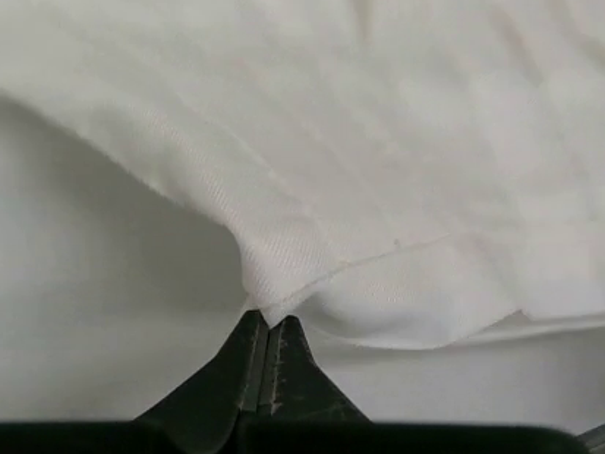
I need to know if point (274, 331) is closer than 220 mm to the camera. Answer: Yes
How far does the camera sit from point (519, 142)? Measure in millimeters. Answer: Roughly 324 mm
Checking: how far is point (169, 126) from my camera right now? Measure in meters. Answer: Roughly 0.236 m
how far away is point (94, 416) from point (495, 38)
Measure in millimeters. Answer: Roughly 284 mm
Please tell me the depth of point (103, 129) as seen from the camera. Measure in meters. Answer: Roughly 0.232 m
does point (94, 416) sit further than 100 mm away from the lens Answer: Yes
